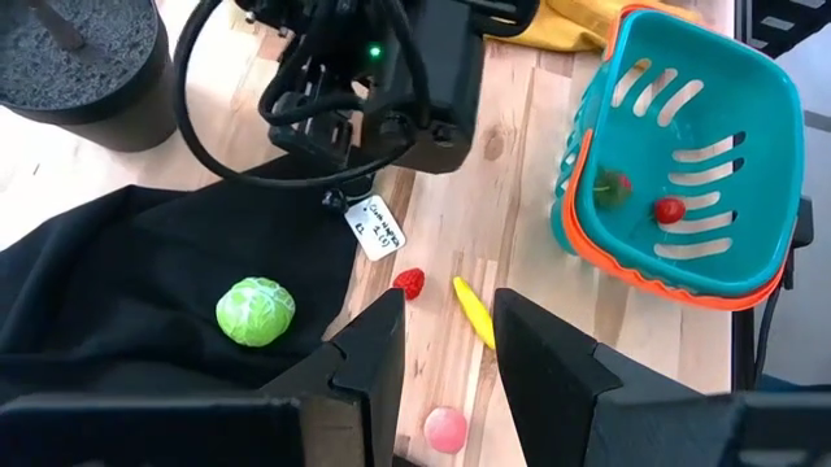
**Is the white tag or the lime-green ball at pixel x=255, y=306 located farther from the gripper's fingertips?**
The white tag

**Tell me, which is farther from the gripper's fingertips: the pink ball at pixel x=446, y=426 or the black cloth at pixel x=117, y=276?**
The black cloth

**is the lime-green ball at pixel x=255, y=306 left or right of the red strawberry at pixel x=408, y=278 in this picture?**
Left

